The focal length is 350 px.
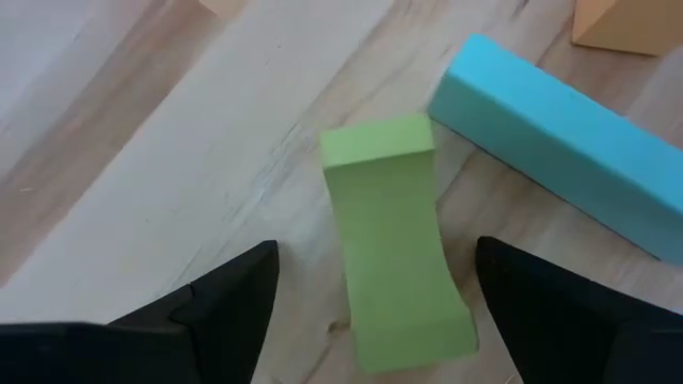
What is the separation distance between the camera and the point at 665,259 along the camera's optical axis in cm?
10.6

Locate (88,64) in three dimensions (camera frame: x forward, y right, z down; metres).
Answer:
(0.128, -0.096, -0.049)

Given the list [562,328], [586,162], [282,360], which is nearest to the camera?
[562,328]

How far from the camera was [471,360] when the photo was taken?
10.9 cm

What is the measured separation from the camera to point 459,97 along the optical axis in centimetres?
9.9

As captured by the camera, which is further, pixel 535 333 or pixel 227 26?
pixel 227 26

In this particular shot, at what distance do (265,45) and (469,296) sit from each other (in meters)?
0.112

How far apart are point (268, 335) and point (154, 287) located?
1.68 inches

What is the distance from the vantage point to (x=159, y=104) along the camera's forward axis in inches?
4.91

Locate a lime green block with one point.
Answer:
[397, 240]

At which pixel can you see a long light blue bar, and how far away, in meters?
(555,149), 0.093 meters

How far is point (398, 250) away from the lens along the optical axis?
90 mm

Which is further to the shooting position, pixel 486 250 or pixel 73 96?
pixel 73 96

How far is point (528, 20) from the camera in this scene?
0.121 m

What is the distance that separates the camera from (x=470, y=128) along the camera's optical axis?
10.9 cm

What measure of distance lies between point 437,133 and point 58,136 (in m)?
0.137

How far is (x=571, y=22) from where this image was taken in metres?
0.121

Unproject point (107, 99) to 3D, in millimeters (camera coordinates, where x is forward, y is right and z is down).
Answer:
(126, -88, -35)
